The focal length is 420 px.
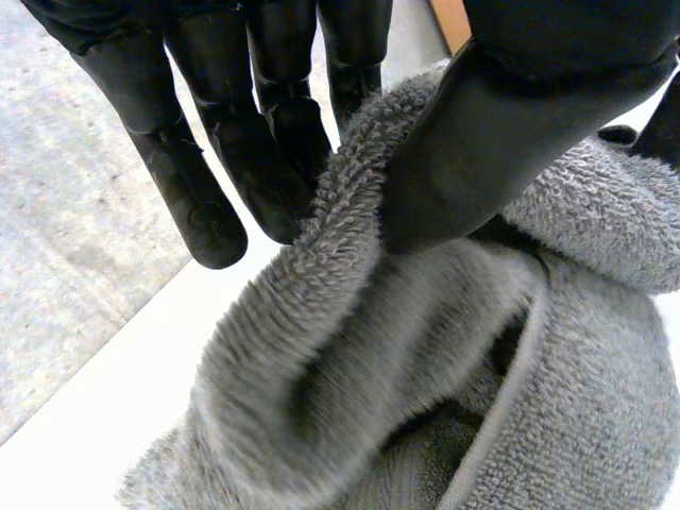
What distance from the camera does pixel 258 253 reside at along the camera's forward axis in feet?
1.938

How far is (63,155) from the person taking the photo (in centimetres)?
56.1

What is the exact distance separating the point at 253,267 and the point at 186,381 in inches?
7.25

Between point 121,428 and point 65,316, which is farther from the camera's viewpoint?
point 65,316

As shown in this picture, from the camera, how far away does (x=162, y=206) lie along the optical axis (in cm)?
65.4

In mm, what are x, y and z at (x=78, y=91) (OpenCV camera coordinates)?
(-367, -233, 576)

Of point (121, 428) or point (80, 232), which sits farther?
point (80, 232)

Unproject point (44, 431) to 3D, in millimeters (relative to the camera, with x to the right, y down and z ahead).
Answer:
(-344, 201, 478)

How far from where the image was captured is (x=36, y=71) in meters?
0.543

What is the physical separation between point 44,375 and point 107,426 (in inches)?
7.19

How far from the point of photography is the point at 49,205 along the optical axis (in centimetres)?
54.8

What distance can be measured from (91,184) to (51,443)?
33.7cm

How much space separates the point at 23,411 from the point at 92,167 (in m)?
0.332

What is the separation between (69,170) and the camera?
1.855 ft

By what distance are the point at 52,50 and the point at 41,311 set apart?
351 millimetres

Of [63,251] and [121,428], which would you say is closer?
[121,428]

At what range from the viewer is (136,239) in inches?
24.59

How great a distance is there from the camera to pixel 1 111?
0.517 metres

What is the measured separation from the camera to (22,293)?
524mm

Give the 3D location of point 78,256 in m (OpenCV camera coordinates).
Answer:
(-0.362, -0.003, 0.570)

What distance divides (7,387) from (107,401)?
0.511 feet
